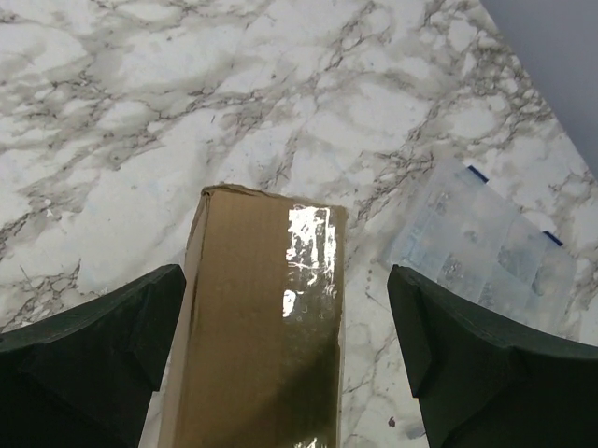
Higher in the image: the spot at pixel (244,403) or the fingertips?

The fingertips.

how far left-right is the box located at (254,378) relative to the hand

Left 1.1 centimeters.

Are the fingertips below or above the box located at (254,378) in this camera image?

Above.

